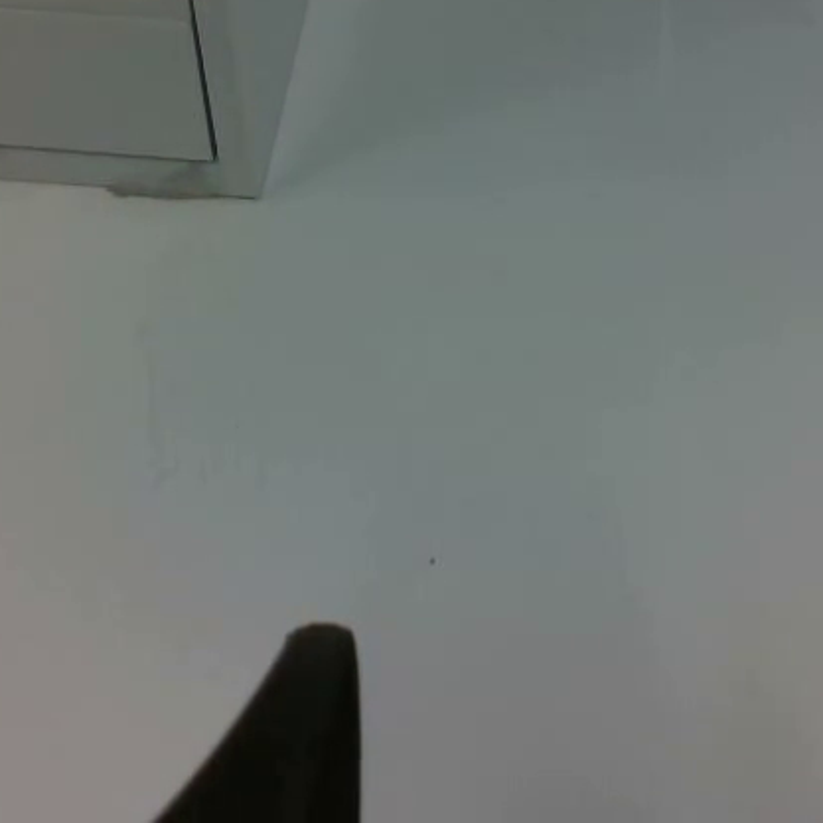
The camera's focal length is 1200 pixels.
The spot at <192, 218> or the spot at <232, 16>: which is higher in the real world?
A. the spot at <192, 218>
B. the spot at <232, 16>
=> B. the spot at <232, 16>
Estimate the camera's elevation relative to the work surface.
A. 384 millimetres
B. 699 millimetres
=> A. 384 millimetres
